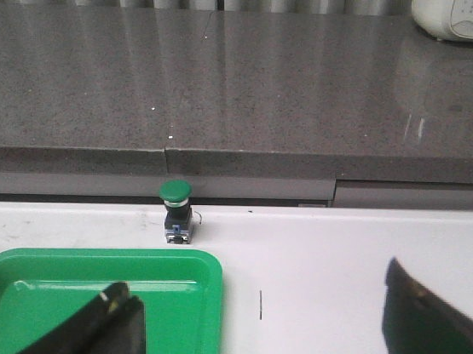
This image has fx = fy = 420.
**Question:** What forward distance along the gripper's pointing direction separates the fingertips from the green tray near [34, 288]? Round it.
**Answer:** approx. 30 cm

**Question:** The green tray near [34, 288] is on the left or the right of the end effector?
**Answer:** left

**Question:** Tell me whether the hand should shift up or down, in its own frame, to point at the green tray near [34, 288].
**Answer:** down

